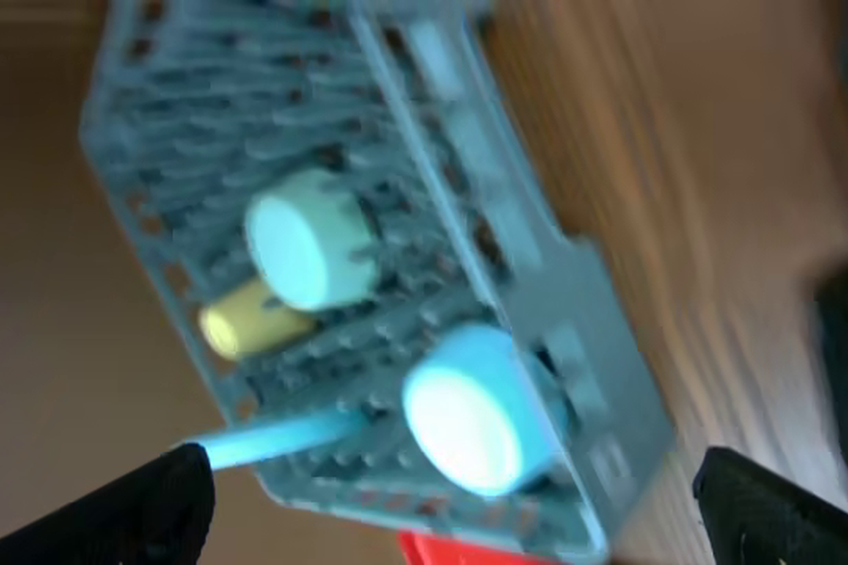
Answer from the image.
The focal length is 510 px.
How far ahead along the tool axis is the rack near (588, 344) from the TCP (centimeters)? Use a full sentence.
In the pointing direction, the distance still to close between the jaws and the rack near (588, 344) is 19.0 cm.

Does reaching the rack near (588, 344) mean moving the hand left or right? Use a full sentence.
To reach the rack near (588, 344), the hand has to go right.

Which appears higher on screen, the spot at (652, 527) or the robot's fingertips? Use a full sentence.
In the photo, the robot's fingertips appear higher than the spot at (652, 527).

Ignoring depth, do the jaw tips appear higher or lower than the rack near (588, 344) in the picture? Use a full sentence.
In the picture, the jaw tips appear lower than the rack near (588, 344).

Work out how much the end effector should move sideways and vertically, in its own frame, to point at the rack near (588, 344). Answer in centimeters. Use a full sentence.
To line the gripper up with the rack near (588, 344) in its own frame, it should move 7.7 cm right and 9.0 cm down.

